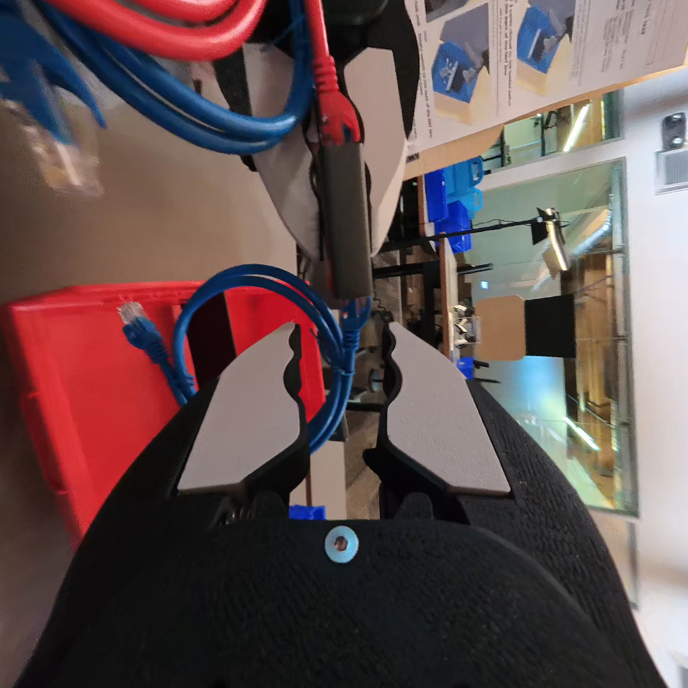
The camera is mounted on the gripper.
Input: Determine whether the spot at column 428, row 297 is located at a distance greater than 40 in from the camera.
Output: yep
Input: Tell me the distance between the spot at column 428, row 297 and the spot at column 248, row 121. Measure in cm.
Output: 175.7 cm
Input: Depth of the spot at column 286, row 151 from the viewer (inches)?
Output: 4.9 in
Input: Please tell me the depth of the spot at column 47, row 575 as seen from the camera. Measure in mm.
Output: 239 mm
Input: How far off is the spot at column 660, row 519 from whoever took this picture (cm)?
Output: 291.4 cm
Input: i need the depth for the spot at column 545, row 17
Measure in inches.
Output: 15.5 in
